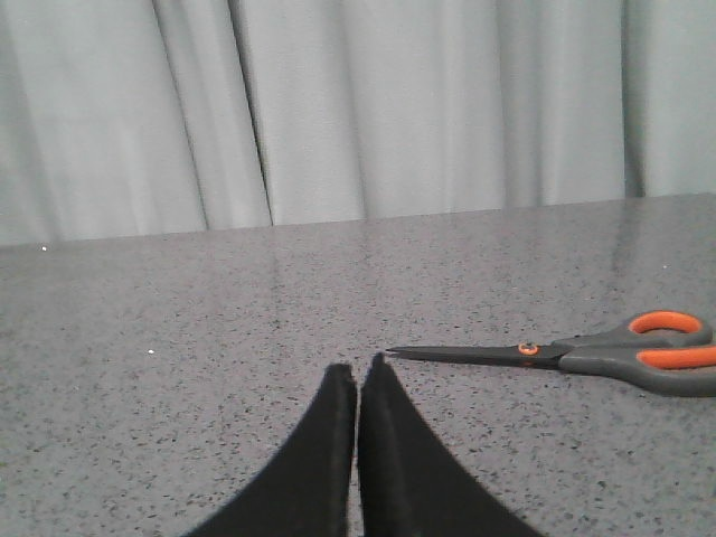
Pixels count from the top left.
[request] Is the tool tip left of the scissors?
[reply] yes
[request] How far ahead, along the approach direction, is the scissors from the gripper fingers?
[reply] around 160 millimeters
